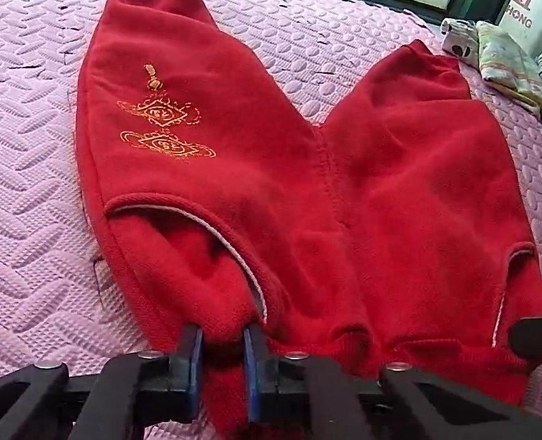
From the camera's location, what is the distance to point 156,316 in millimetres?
173

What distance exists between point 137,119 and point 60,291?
11.8cm

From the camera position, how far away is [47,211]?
0.233 m

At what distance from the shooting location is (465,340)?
8.30 inches

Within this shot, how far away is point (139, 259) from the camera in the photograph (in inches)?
7.07

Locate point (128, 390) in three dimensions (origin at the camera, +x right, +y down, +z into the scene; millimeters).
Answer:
(-27, 34, 85)

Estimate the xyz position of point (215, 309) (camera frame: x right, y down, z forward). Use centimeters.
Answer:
(-2.0, 3.3, 17.0)

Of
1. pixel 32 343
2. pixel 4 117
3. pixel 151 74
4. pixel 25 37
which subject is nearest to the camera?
pixel 32 343

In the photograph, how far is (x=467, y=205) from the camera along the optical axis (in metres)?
0.280

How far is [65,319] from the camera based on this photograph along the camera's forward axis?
193 mm

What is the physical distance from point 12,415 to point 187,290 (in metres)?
0.107

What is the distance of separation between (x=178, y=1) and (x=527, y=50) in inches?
37.19

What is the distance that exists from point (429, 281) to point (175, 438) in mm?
146

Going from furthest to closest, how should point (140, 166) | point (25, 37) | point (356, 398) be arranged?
point (25, 37)
point (140, 166)
point (356, 398)

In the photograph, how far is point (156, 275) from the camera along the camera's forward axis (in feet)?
0.577

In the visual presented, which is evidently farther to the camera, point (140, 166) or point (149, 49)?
point (149, 49)

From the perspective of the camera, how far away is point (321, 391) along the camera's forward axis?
3.49 inches

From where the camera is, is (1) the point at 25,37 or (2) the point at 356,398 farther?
(1) the point at 25,37

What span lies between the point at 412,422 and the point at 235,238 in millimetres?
126

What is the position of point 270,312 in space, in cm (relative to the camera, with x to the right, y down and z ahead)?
(0.0, 3.6, 18.0)

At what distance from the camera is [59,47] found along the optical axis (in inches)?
14.26

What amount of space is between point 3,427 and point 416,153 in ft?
0.985
